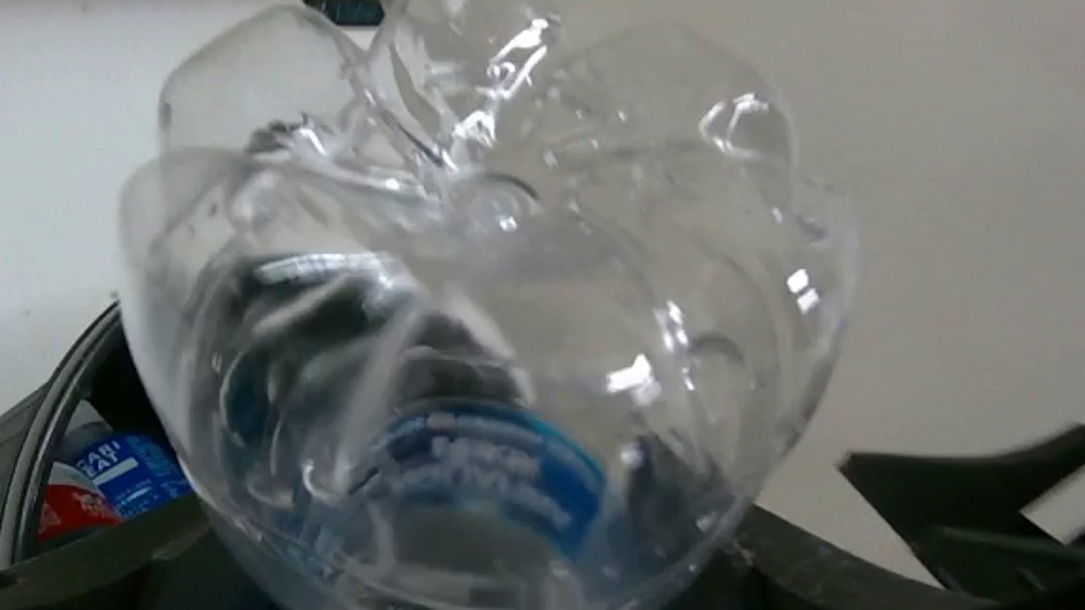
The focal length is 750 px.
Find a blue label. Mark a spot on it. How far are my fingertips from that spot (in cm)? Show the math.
Where the fingertips would meet: pixel (474, 451), depth ≈ 14.9 cm
Blue label: pixel (129, 468), depth ≈ 39.8 cm
Forward = object depth - fingertip depth = 39.8 - 14.9 = 24.9 cm
Right of the fingertips ≈ -19.4 cm
Down from the fingertips ≈ 3.8 cm
Distance = √(forward² + right² + down²) = √(24.9² + (-19.4)² + 3.8²) = 31.8 cm
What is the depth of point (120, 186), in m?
0.505
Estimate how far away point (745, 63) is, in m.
0.633
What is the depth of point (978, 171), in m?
0.580
